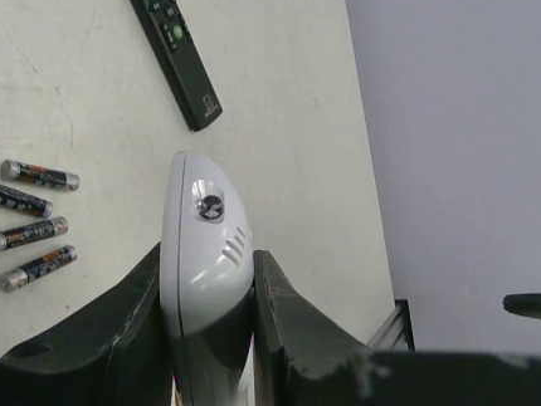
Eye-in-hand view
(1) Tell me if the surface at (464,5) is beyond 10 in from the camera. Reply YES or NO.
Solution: YES
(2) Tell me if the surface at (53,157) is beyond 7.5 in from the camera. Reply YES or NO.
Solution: YES
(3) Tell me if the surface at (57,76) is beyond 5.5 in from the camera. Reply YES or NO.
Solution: YES
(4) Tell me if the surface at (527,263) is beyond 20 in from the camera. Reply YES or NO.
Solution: YES
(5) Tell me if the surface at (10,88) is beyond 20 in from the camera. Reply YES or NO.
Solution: NO
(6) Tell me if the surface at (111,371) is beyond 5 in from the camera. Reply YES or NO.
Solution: NO
